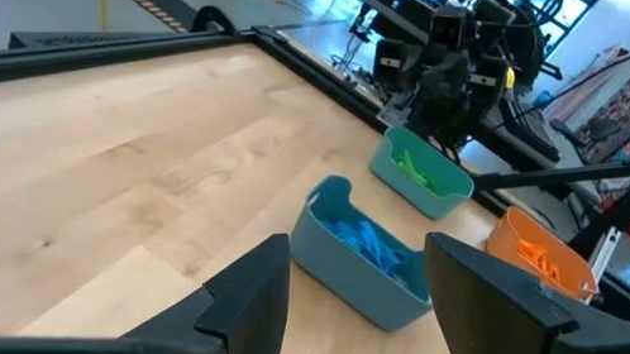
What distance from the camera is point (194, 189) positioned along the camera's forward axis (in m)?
0.398

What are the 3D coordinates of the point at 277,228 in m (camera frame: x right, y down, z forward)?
(-0.038, 0.052, 0.416)

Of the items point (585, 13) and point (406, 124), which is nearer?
point (406, 124)

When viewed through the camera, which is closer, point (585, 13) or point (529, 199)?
point (529, 199)

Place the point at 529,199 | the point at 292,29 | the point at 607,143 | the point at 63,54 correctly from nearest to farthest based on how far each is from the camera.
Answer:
the point at 63,54
the point at 529,199
the point at 292,29
the point at 607,143

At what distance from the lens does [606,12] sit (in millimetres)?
4249

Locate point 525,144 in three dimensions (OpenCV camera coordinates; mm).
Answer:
(553, -84, 1069)

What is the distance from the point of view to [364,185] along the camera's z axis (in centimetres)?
58.2

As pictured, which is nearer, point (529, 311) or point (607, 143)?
point (529, 311)

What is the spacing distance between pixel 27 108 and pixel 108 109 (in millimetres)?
72

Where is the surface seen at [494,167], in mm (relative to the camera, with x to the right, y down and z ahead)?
(436, -23, 993)

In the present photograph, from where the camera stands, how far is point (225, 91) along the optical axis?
0.585 metres

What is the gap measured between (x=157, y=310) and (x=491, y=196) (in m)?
0.659

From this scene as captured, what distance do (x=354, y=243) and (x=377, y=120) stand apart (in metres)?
0.418

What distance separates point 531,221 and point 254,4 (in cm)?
436.2

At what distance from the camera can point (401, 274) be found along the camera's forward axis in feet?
1.448

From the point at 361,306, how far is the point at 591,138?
534.5 centimetres

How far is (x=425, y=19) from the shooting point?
1105mm

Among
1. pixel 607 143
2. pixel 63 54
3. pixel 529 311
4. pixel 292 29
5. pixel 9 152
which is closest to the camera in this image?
pixel 529 311

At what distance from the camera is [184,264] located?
0.324 meters

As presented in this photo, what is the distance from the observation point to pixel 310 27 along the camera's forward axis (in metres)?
4.522

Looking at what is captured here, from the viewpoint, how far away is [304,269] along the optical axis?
0.386 meters

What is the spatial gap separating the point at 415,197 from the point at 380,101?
311 millimetres
